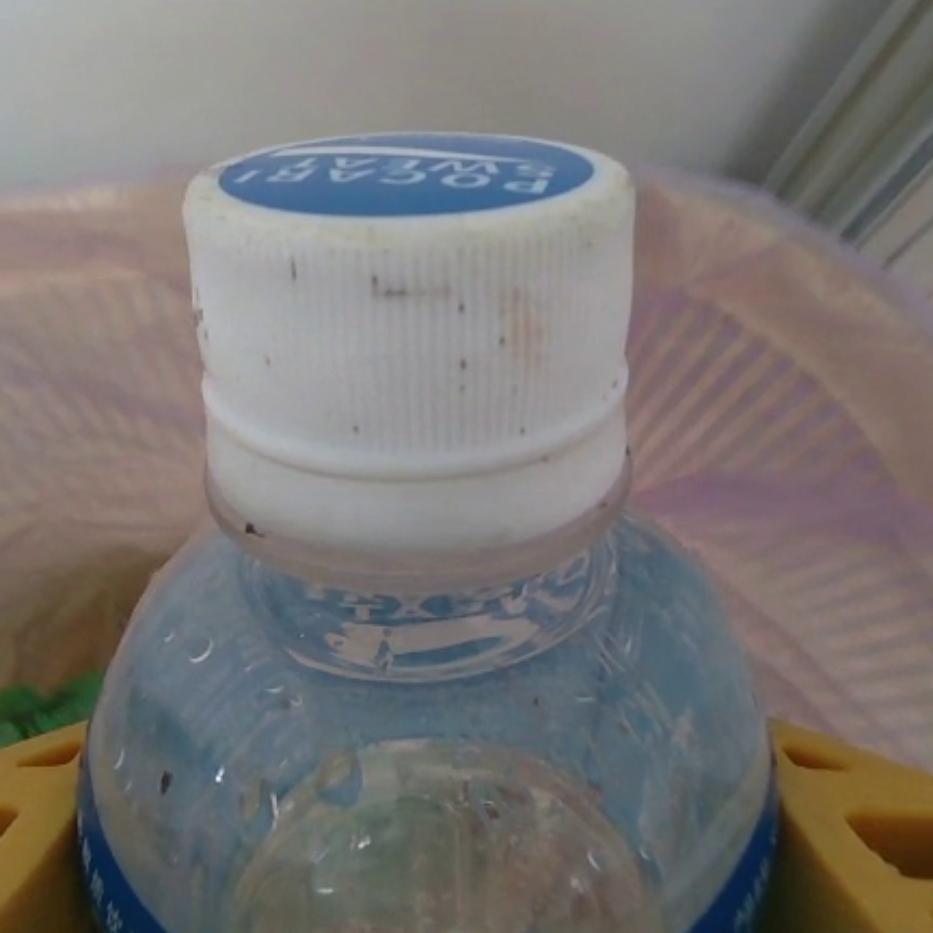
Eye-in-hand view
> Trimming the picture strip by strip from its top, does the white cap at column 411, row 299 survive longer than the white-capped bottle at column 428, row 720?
no
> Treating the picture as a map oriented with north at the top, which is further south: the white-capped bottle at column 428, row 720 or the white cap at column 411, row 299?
the white-capped bottle
